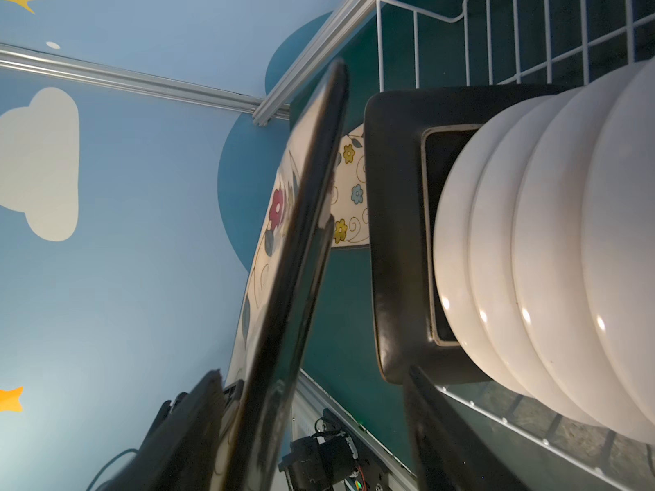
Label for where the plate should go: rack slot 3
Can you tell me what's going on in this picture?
A gripper's dark fingers are around a dark-edged floral plate beside a white wire rack holding white plates and a black square dish, with a blue wall decorated with clouds and stars behind.

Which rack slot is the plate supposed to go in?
The plate should go in rack slot 3.

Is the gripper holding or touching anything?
A dark-edged plate with a flower pattern is between its fingers, though it isn't clear whether they are gripping it.

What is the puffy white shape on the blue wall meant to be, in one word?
Cloud

Does the black-backed square plate at (396, 255) lie beyond 260 millimetres of the camera? True or false?
False.

